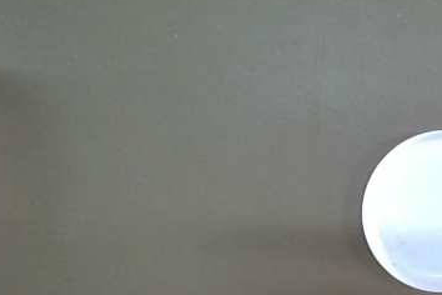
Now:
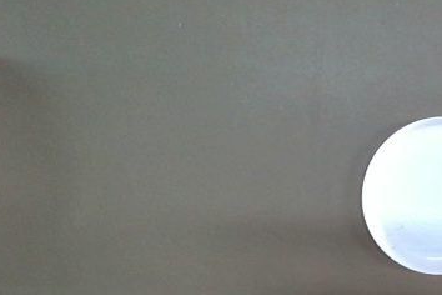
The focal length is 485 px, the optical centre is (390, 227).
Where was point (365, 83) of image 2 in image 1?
[365, 95]
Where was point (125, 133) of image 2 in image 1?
[119, 146]
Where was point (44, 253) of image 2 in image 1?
[34, 269]
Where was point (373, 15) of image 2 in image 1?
[375, 26]
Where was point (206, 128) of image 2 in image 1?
[202, 141]
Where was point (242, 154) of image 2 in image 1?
[239, 168]
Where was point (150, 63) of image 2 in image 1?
[145, 74]
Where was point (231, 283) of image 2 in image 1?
out of view
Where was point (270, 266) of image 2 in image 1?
[267, 283]
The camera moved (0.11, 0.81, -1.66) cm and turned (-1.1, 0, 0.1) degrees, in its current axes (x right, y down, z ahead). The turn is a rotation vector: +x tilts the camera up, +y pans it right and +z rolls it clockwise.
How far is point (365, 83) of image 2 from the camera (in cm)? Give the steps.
Same point in image 1: (365, 95)
Lens distortion: small
With the camera's turn undone = (365, 95) rotated by (1.1, 0, -0.1) degrees = (365, 85)
Parallax in y = 85 − 83 = 2 px, too small to triangulate
Depth ≈ 55.1 cm
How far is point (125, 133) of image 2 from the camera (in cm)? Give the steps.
Same point in image 1: (119, 146)
Lens distortion: small
With the camera's turn undone = (119, 146) rotated by (1.1, 0, -0.1) degrees = (118, 137)
Parallax in x = 118 − 125 = -7 px, too small to triangulate
Depth ≈ 54.6 cm
